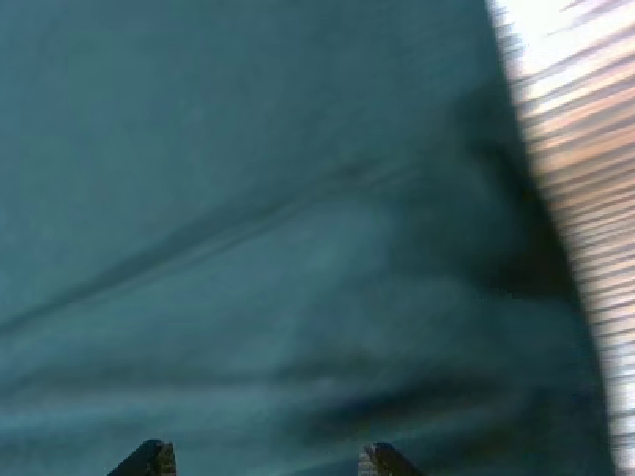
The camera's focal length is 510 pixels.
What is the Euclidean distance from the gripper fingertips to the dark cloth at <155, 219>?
Approximately 3.7 inches.
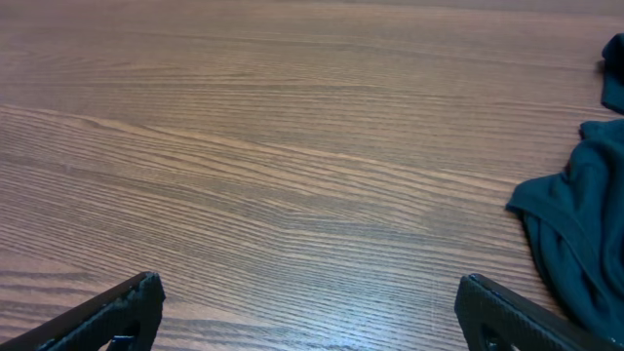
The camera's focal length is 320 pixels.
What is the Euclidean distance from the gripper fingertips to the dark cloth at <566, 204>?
Approximately 9.0 inches.
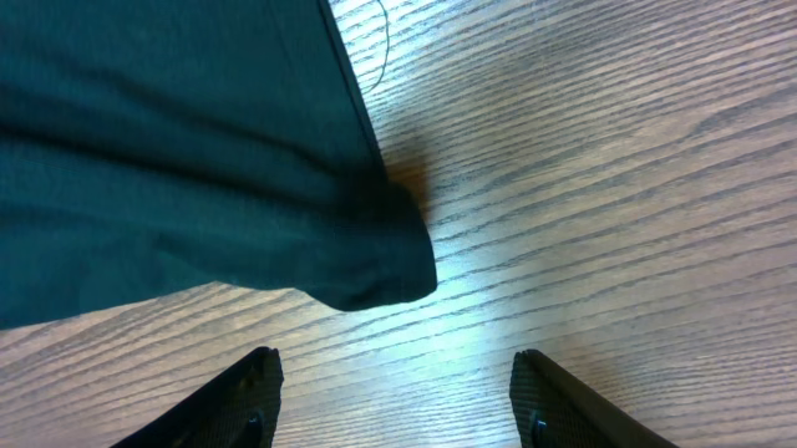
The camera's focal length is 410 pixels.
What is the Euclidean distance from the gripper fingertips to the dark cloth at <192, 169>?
Approximately 5.0 inches.
